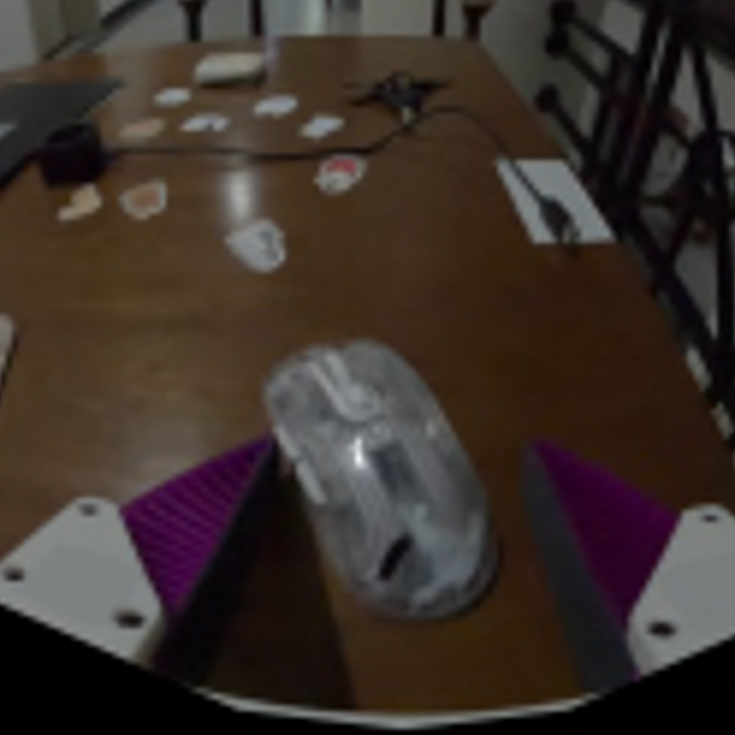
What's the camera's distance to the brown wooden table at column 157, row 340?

About 252 mm.

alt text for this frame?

A transparent computer mouse sits between two purple gripper fingers, with stickers and a cable further back.

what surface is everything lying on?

Everything is on a brown wooden tabletop with a slight shine.

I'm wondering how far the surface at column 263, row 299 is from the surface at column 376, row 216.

98 mm or so.

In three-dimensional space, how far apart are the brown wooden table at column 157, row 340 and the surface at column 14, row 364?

About 88 mm apart.

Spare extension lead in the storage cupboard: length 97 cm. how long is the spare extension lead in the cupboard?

The spare extension lead is 97 cm long.

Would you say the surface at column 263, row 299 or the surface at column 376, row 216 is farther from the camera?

It's the surface at column 376, row 216.

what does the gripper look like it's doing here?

It looks like it's lining up to grasp the clear mouse between its fingers, or has just let go of it.

